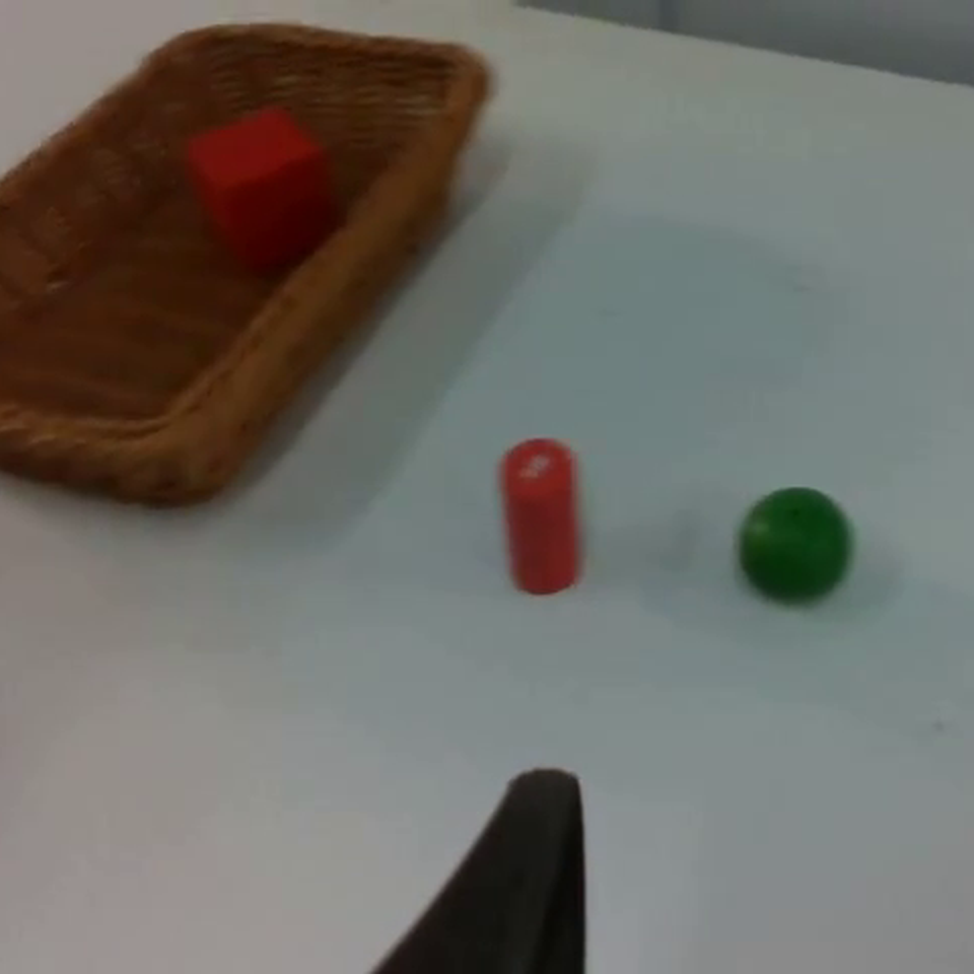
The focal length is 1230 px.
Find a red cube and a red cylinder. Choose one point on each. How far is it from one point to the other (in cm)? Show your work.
Red cube: pixel (262, 177), depth: about 55.6 cm
Red cylinder: pixel (538, 471), depth: about 44.3 cm
Difference in the image plane: about 18.9 cm
Depth difference = 55.6 - 44.3 = 11.3 cm
Straight-line distance = sqrt(difference in the image plane^2 + depth difference^2) = sqrt(18.9^2 + 11.3^2) = 22.0 cm
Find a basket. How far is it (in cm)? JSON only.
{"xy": [145, 356], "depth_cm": 56.2}
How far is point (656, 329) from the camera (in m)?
0.580
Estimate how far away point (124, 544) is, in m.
0.508
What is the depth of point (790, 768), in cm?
42.9
